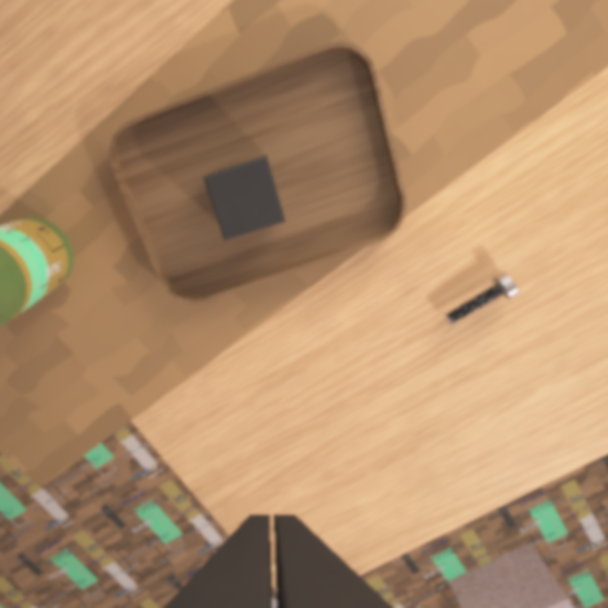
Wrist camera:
nearer the camera? the block at pixel (245, 197) or the bolt at pixel (484, 297)
(1) the block
(2) the bolt
-> (1) the block
Determine whether the point at (452, 503) is positioned farther from the camera than the tray at pixel (310, 157).
(1) No
(2) Yes
-> (2) Yes
From the camera's point of view, is the point at (264, 220) or the point at (498, 540) farther away?
(1) the point at (498, 540)
(2) the point at (264, 220)
-> (1) the point at (498, 540)
how far apart the bolt at pixel (484, 297) and the block at pixel (245, 197)
(1) 5.2 inches
(2) 3.1 inches
(3) 8.7 inches
(4) 14.5 inches
-> (3) 8.7 inches
Estimate the camera's range to the point at (197, 100).
(1) 10.2 inches
(2) 14.7 inches
-> (2) 14.7 inches
Is the point at (60, 230) further back in the scene than the point at (488, 387)?
(1) No
(2) Yes
-> (1) No
Judge whether the point at (79, 153) lies more than 30 inches away from the camera.
(1) Yes
(2) No
-> (2) No
